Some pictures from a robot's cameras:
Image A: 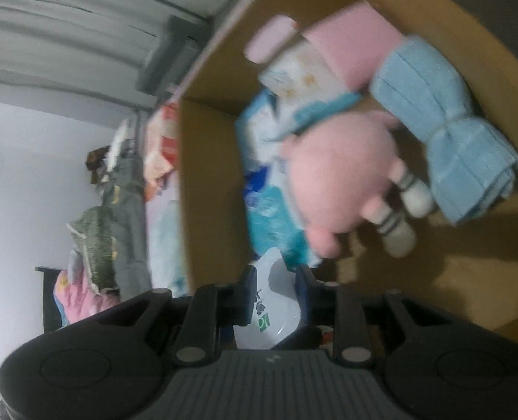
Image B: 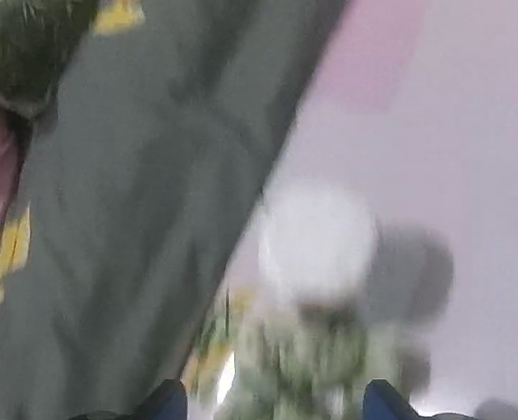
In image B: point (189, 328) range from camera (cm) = 29.0
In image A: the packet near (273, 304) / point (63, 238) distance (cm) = 302.8
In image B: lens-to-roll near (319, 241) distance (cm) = 21.1
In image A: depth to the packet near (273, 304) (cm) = 13.7
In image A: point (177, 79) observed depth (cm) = 187.5
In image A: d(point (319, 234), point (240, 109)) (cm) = 25.6
